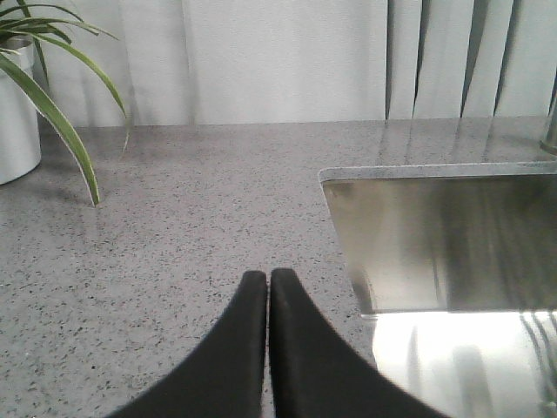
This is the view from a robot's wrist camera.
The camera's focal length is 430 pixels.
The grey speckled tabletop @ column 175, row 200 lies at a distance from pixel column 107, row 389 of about 21.4 cm.
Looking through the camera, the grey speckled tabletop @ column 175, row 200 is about 41.4 cm away.
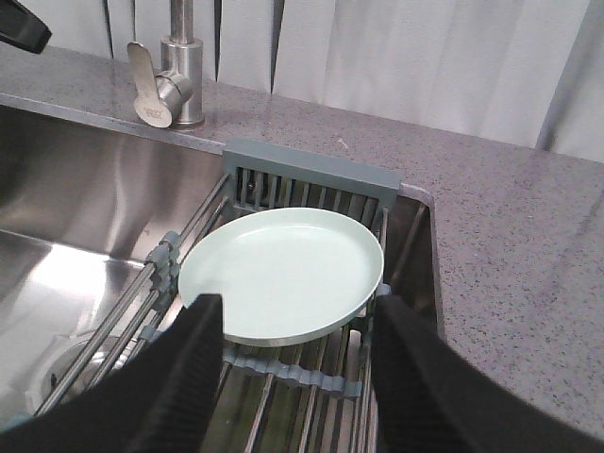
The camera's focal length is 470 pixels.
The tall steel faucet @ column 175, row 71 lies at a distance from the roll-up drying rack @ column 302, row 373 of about 33.6 cm.
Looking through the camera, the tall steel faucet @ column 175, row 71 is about 50.0 cm away.
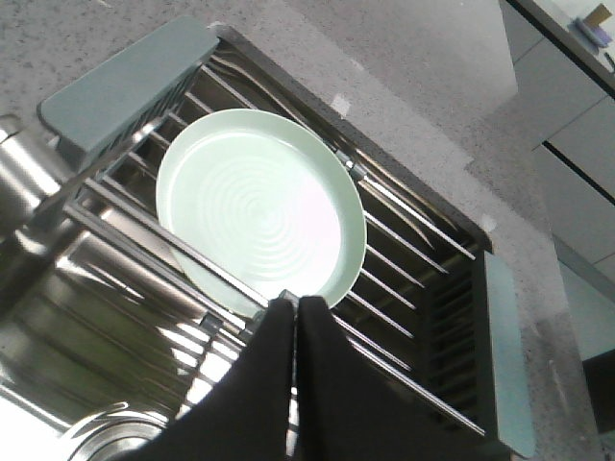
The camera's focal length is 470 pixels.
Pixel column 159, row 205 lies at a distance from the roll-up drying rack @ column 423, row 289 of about 29.5 cm.
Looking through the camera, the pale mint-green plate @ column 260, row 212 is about 40.2 cm away.
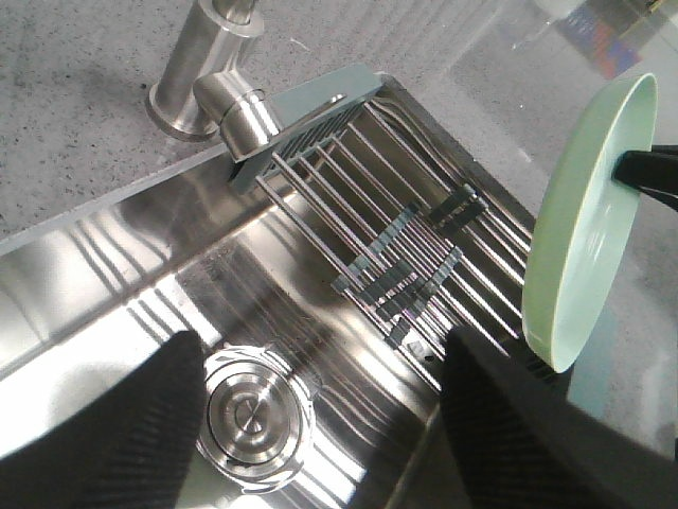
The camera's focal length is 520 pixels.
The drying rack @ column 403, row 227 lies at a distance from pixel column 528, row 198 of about 16.4 cm.
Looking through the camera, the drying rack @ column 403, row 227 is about 57.2 cm away.
